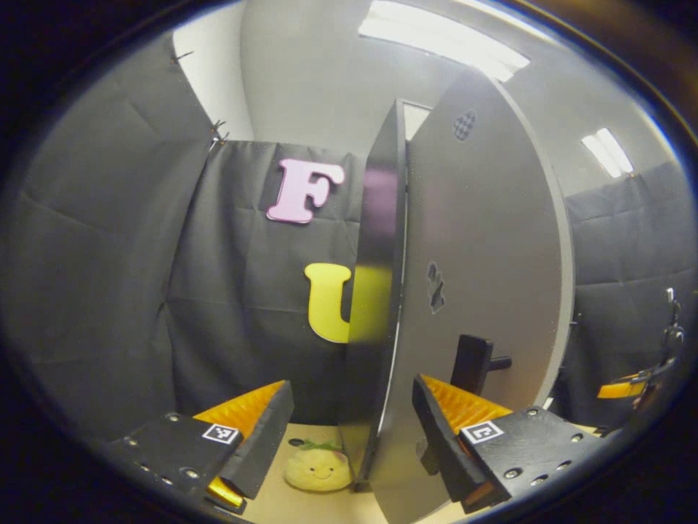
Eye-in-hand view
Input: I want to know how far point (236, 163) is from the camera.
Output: It's about 87.3 cm away.
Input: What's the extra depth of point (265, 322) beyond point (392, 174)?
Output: Estimated 37.1 cm.
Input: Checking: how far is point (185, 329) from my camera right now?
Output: Somewhere near 65.8 cm.
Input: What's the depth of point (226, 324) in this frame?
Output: Point (226, 324) sits about 72.5 cm away.
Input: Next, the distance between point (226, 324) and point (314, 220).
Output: I get 55.7 cm.
